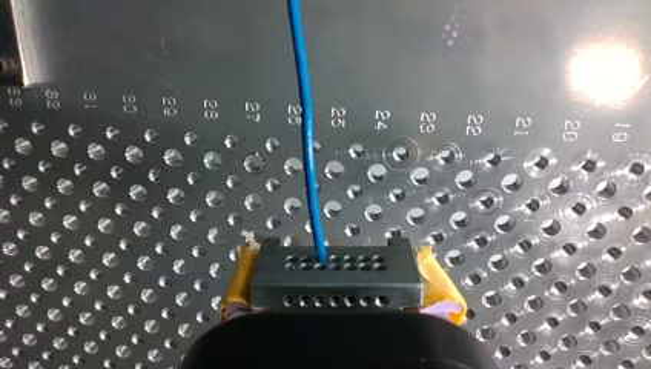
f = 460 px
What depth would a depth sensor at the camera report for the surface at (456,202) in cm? The surface at (456,202) sits 21.5 cm from the camera.
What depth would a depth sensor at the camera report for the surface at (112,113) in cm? The surface at (112,113) sits 22.4 cm from the camera.
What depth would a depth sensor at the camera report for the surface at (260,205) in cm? The surface at (260,205) sits 23.0 cm from the camera.
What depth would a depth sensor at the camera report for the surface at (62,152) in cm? The surface at (62,152) sits 23.4 cm from the camera.
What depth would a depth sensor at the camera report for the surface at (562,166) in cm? The surface at (562,166) sits 20.3 cm from the camera.
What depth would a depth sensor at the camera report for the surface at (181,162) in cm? The surface at (181,162) sits 22.7 cm from the camera.
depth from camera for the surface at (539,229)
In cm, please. The depth of the surface at (539,229) is 21.4 cm.
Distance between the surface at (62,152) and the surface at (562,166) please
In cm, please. The actual distance between the surface at (62,152) and the surface at (562,166) is close to 23.9 cm.
